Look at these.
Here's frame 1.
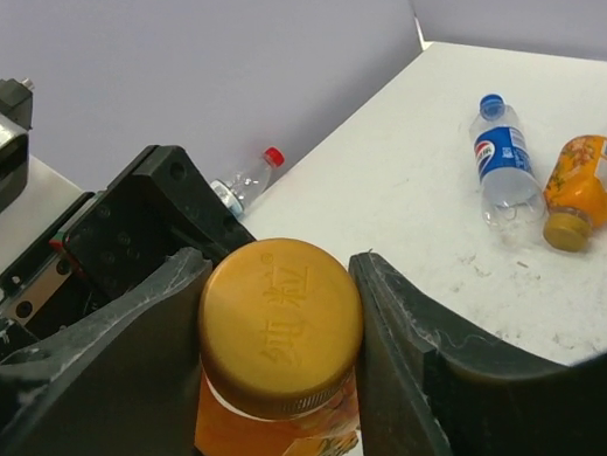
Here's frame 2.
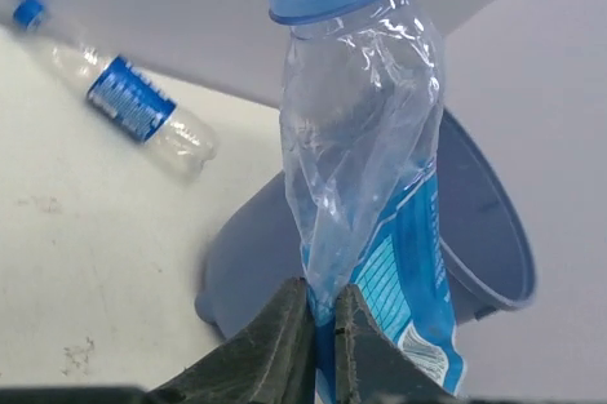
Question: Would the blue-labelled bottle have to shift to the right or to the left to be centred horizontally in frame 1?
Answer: left

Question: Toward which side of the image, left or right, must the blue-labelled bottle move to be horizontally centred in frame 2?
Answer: right

